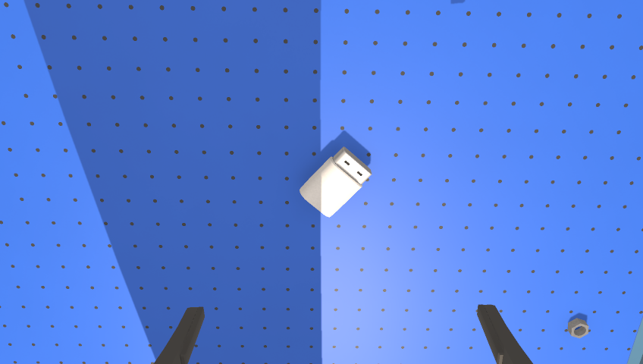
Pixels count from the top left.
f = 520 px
Question: What is the distance between the camera and the surface at [597, 239]?
Answer: 282 mm

Question: Along the viewing direction, how far away is the plug at [335, 182]?
Answer: 253 mm

Question: Find the distance between the nut at [580, 331] and the camera.
Answer: 304 mm

Question: Tell me if the surface at [399, 351] is farther away than the surface at [558, 142]. (yes/no)
Answer: yes

Question: In this image, is the surface at [96, 94] over 100 mm away from the camera? (yes/no)
Answer: yes

Question: Which one is deeper in the image, the surface at [164, 36] or the surface at [373, 312]?
Answer: the surface at [373, 312]

Question: distance from the plug at [335, 182] to the nut at [580, 331]?
Answer: 176 mm

Question: How far is the surface at [597, 49] from where the picture was taken?
Answer: 240 mm

